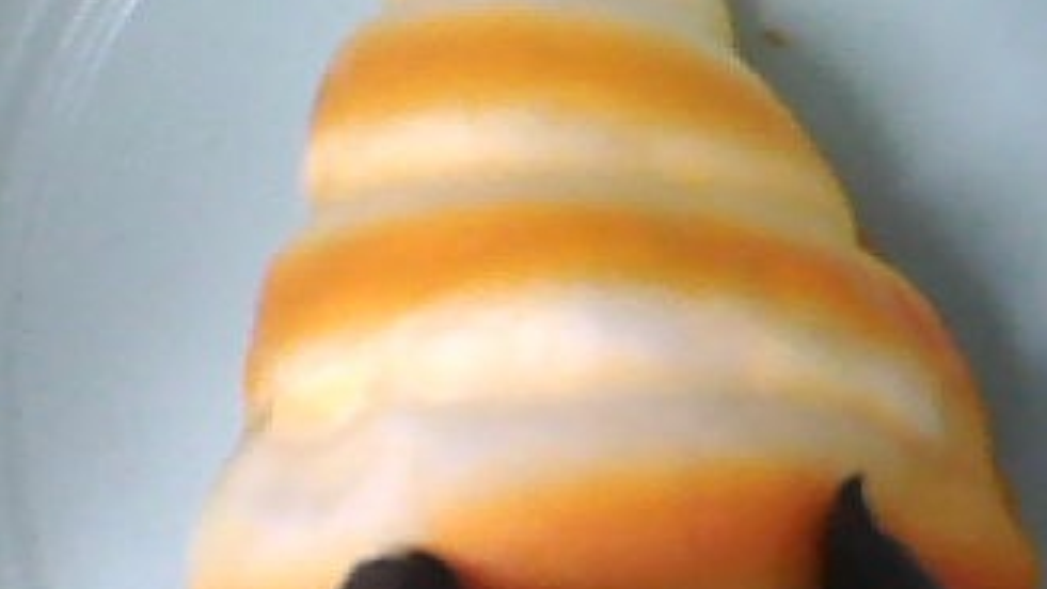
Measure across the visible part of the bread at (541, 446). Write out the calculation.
Actual span ≈ 6.7 cm
Edge pixels: (248, 362), (1033, 588)
Span in the image = sqrt((1033 - 248)^2 + (588 - 362)^2) = 817 px
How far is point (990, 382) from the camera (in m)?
0.165
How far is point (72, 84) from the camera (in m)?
0.209
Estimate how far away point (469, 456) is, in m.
0.113
